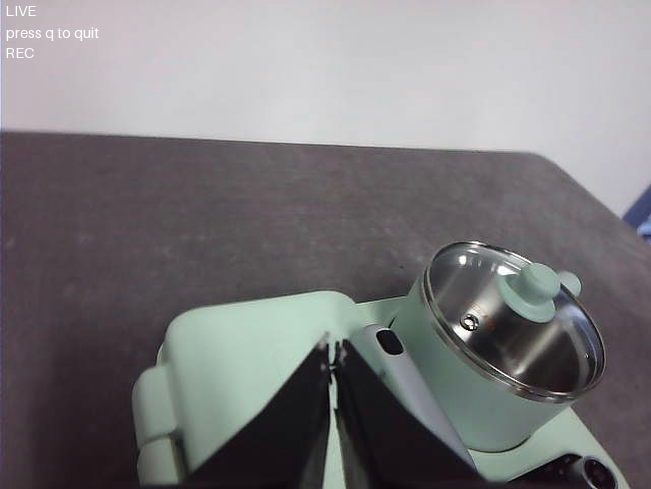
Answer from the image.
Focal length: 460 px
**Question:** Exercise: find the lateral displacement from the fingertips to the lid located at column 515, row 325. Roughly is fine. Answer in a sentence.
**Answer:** Compared with the fingertips, the lid located at column 515, row 325 sits off to the side by 17cm right.

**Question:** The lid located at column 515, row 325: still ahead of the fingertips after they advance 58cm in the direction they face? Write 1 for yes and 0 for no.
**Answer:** 0

